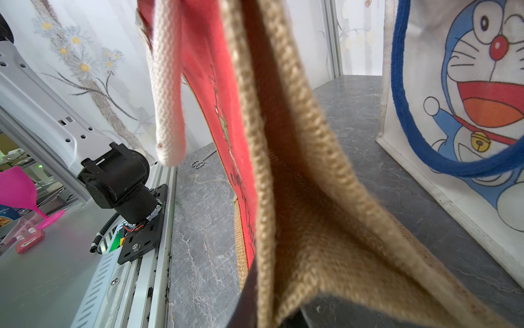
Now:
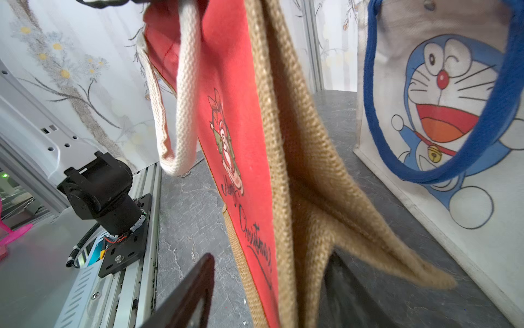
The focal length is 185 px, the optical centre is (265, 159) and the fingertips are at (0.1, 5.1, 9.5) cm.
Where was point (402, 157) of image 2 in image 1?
[435, 146]
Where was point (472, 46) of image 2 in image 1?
out of view
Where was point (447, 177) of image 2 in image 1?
[497, 171]
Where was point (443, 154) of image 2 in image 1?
[493, 142]
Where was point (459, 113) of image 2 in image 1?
[519, 90]
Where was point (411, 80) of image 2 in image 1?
[452, 53]
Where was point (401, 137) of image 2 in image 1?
[436, 122]
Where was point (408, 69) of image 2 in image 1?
[450, 39]
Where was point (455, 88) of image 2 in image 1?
[517, 57]
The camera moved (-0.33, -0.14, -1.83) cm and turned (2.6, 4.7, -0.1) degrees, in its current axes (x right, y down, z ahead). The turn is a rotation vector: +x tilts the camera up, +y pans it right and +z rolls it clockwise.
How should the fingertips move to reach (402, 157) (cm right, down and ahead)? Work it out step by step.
Match in image 1: (435, 146)
Lens distortion: small
With the camera's turn undone = (435, 146) rotated by (-2.6, -4.7, 0.1) degrees = (409, 155)
Disparity in x = 409 - 402 = 7 px, too small to triangulate
Depth by eye: about 26.7 cm
Right of the camera = (x - centre x) * depth / focal length = (402 - 265) * 26.7 / 185 = 19.8 cm
Down from the camera = (y - centre y) * depth / focal length = (157 - 159) * 26.7 / 185 = -0.3 cm
From the fingertips = (right, down, depth) - fingertips = (19.8, -0.3, 26.7) - (0.1, 5.1, 9.5) = (19.7, -5.4, 17.2) cm
Between the fingers? no
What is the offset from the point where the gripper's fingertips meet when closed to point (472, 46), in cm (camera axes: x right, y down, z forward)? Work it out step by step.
Match in image 1: out of view, so can't triangulate
Depth by eye: about 14.6 cm
Right of the camera: about 16.4 cm
Down from the camera: about -8.3 cm
From the fingertips = (right, down, depth) - fingertips = (16.4, -8.3, 14.6) - (0.1, 5.1, 9.5) = (16.3, -13.4, 5.1) cm
Between the fingers? no
